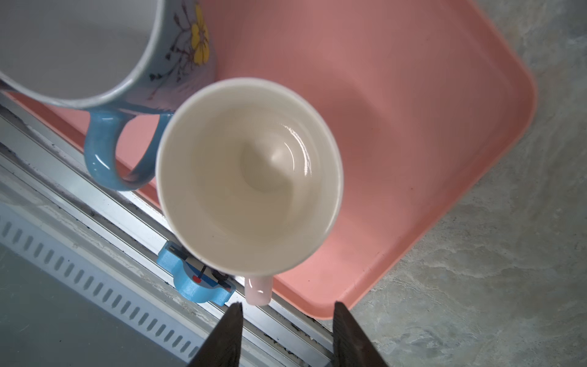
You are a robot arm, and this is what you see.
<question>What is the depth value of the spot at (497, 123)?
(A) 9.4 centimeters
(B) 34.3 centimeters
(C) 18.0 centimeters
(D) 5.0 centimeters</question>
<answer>C</answer>
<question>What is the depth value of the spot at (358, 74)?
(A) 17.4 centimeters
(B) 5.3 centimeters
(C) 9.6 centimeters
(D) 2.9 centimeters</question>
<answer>A</answer>
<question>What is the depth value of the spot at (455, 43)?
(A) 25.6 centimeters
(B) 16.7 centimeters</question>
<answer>B</answer>
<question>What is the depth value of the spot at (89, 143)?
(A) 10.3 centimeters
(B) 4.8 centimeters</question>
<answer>A</answer>
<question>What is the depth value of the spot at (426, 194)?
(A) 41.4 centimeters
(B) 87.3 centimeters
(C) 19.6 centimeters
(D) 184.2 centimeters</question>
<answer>C</answer>
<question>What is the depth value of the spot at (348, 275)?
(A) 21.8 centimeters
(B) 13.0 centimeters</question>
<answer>A</answer>
